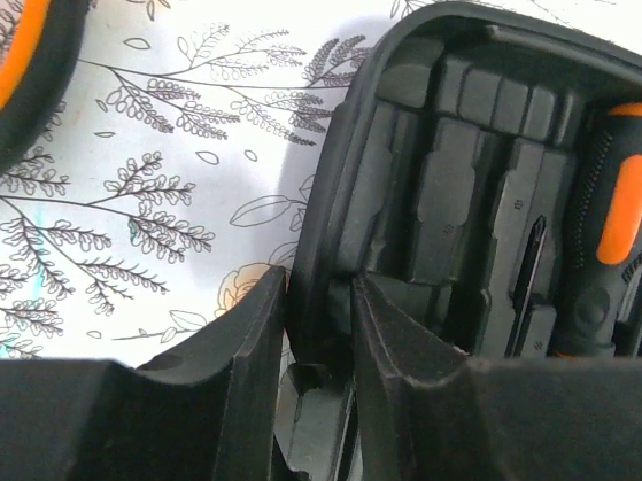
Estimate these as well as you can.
Looking at a transparency of this image from its reverse side, is the black tool case located at 470,144 to the right or left?
Left.

If the image were cropped to keep only x >= width / 2, would the part of the black tool case located at 470,144 be cut out?
No.

